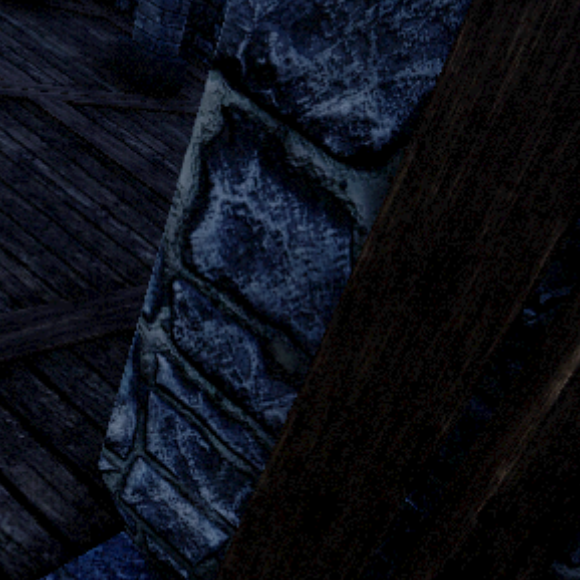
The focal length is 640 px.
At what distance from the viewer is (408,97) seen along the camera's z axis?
4.77 ft

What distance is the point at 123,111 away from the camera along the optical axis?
22.3ft

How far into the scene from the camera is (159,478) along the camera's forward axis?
7.39ft

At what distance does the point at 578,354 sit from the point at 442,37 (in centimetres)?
74

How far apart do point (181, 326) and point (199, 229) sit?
31 centimetres

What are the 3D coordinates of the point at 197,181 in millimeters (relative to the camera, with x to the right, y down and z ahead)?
(-235, -296, 1912)

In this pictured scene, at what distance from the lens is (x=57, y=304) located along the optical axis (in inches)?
145

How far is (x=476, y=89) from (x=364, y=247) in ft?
1.49

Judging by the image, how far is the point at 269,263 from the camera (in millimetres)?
1790

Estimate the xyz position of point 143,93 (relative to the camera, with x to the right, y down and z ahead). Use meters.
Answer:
(-1.47, -2.09, 7.56)

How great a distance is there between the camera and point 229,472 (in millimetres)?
2038

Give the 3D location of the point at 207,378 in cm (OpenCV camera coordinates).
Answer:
(-23, 28, 202)

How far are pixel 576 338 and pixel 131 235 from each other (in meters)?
3.89

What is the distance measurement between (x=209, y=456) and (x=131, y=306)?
76.7 inches

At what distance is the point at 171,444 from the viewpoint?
7.15 ft

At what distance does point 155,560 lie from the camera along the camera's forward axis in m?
2.37

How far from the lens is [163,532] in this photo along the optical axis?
2.30 metres

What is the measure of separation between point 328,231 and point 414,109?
0.38 metres
